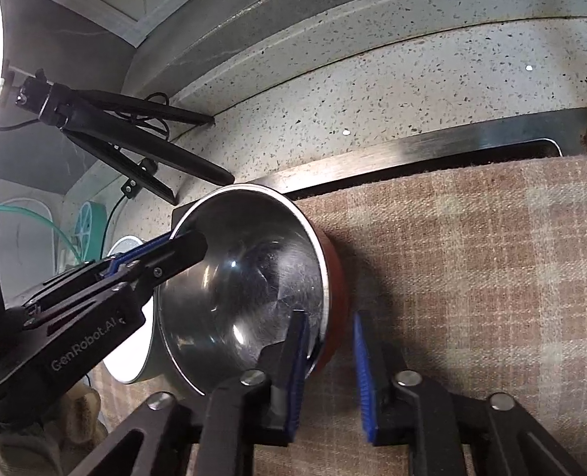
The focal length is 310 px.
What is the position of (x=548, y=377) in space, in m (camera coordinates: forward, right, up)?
(0.097, 0.120, -0.069)

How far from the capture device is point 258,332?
0.549 ft

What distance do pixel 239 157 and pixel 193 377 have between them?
0.198 meters

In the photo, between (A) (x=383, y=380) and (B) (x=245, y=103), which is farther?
(B) (x=245, y=103)

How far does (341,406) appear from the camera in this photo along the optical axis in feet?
0.502

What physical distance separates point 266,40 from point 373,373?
25.3 cm

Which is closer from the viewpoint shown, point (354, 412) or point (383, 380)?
point (383, 380)

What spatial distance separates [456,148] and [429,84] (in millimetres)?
59

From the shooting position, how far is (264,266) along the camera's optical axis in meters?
0.172

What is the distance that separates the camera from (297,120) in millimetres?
248

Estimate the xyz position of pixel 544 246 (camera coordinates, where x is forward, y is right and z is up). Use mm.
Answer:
(111, 119, -4)

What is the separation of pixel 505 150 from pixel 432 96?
67 mm

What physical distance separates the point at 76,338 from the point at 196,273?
0.102 metres

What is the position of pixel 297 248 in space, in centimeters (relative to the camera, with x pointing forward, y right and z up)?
(16.2, 0.2, -0.6)

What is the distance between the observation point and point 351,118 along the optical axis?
219 millimetres

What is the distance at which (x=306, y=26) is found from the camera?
0.200m

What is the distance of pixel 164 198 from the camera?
1.008 ft

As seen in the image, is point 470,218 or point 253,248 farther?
point 253,248

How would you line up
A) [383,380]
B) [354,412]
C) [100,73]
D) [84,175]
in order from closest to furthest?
[383,380]
[354,412]
[100,73]
[84,175]

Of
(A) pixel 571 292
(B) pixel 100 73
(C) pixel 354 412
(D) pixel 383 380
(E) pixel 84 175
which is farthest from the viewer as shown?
(E) pixel 84 175

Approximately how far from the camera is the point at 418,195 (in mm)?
149

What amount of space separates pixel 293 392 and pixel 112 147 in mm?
256

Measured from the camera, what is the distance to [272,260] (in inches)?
6.71
